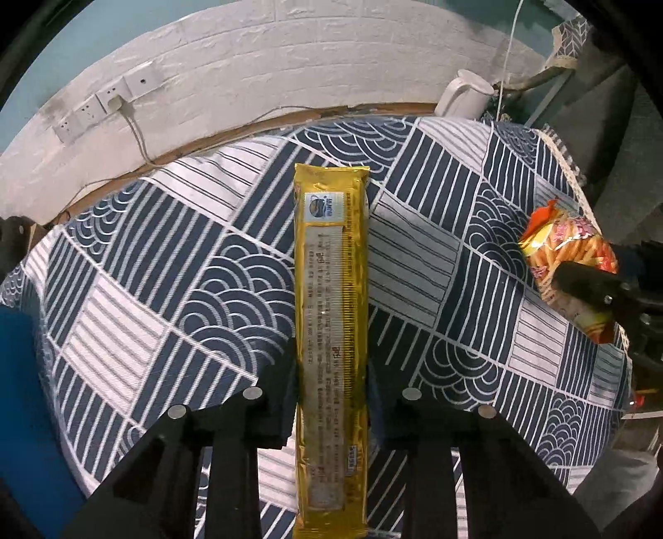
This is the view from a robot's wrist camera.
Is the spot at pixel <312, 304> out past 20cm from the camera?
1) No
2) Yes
1
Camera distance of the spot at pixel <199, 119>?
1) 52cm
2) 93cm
1
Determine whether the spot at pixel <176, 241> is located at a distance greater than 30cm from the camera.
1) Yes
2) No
2
